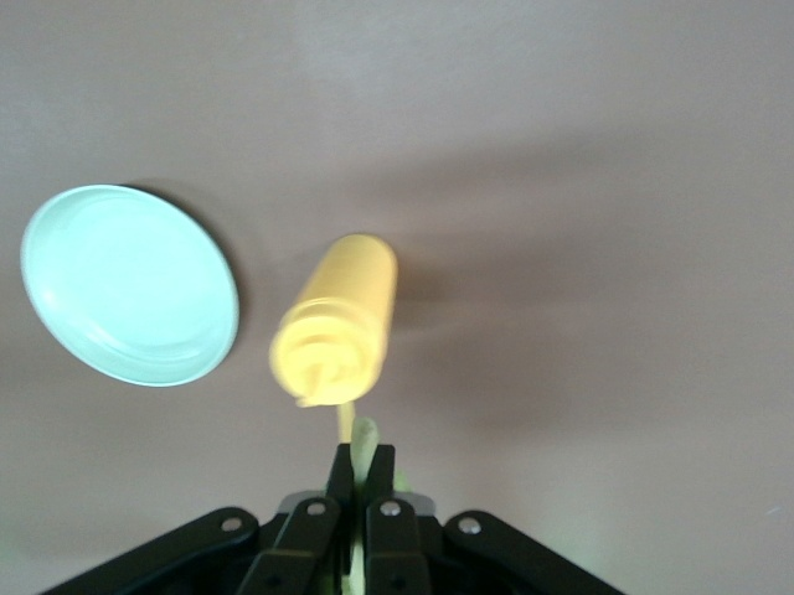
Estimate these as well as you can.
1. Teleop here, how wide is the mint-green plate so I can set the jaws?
7.9 inches.
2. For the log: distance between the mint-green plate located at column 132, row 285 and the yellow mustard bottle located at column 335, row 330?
11.3 inches.
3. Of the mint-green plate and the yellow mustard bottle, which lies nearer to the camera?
The yellow mustard bottle.
